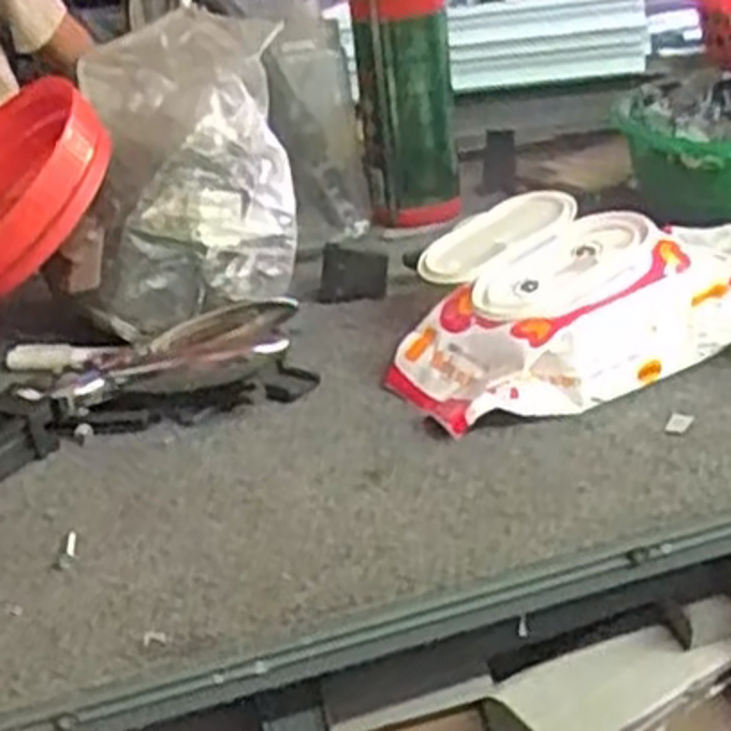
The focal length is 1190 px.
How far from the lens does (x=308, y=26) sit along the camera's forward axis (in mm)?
782

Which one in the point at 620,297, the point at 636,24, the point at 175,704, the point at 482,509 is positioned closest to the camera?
the point at 175,704

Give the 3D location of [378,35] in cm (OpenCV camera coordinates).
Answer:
(0.8, -20.9, 75.2)

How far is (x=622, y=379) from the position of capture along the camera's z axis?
54.8cm

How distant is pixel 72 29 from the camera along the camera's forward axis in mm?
1612

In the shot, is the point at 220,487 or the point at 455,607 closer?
the point at 455,607

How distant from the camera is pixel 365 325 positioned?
68.1 centimetres

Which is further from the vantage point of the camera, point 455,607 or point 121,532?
point 121,532

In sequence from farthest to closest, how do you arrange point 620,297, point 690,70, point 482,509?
1. point 690,70
2. point 620,297
3. point 482,509

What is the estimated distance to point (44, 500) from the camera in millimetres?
531

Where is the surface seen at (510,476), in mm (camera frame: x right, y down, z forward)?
(62, 48, 508)

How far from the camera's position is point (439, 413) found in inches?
21.71

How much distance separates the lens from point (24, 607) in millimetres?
455

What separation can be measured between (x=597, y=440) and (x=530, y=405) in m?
0.035

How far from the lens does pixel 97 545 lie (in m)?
0.492

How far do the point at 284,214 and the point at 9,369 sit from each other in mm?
175

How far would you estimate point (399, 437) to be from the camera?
0.550 metres

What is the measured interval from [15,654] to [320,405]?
0.676ft

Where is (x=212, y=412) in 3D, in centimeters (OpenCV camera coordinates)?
(-7.4, 2.3, 57.8)

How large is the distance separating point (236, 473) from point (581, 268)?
0.193 metres

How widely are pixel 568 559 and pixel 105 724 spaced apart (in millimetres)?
181

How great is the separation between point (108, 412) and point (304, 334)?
0.129 meters

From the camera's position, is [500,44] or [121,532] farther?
[500,44]
